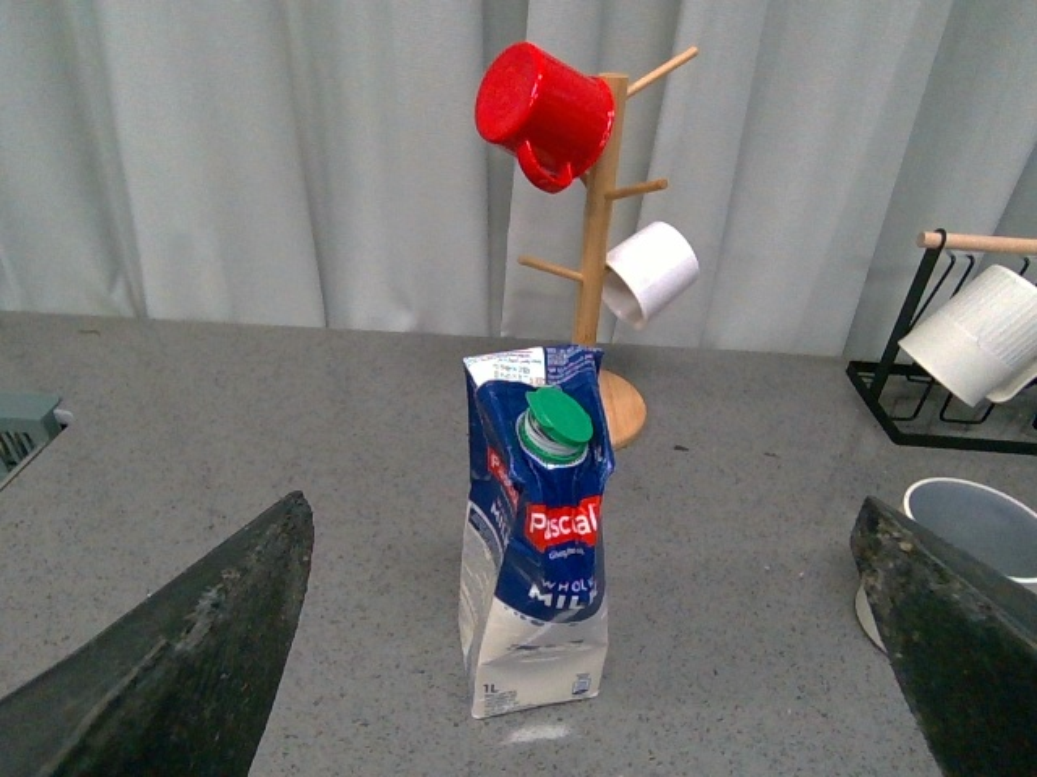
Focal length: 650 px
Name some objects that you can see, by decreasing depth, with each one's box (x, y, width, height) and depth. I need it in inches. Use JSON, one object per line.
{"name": "black dish rack", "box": [847, 230, 190, 225], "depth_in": 25.4}
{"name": "wooden mug tree", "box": [518, 47, 180, 401], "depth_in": 23.7}
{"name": "white mug", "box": [899, 265, 138, 141], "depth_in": 20.8}
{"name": "white mug", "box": [603, 222, 97, 108], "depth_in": 20.8}
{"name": "red mug", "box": [475, 42, 141, 151], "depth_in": 16.1}
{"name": "white mug", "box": [856, 478, 181, 173], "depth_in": 15.9}
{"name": "blue milk carton", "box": [459, 345, 155, 374], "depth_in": 11.3}

